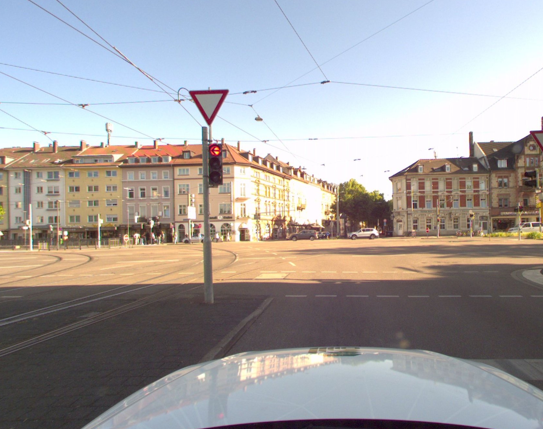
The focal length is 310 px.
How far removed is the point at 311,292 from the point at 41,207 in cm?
7403

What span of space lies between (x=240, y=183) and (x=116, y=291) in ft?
174

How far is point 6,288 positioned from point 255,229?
53.0 m

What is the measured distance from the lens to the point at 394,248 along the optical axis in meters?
20.2

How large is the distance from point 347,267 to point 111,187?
63.2 m

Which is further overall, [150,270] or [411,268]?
[150,270]

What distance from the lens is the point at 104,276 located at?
38.3 feet

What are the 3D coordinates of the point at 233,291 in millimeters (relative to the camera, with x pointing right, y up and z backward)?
(-819, -1811, -7675)

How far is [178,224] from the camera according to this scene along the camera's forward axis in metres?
62.6

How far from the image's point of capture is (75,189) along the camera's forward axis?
70187mm

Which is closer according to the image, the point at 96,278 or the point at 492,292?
the point at 492,292

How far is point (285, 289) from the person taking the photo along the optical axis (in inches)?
304

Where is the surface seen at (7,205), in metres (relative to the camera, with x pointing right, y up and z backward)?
(-47.62, 1.37, -69.09)

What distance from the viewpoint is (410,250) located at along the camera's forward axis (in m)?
18.3

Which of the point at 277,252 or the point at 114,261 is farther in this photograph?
the point at 277,252

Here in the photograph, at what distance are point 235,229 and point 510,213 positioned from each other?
162ft

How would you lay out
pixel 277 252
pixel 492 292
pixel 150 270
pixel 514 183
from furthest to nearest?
pixel 514 183, pixel 277 252, pixel 150 270, pixel 492 292

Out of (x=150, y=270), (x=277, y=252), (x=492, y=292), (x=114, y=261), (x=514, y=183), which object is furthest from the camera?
(x=514, y=183)

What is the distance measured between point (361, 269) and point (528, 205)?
184ft

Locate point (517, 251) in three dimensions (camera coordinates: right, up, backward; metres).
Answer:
(13.65, -2.03, -15.21)

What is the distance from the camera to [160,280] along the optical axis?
1002 centimetres

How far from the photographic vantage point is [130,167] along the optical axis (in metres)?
64.4

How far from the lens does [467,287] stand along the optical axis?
7.05m
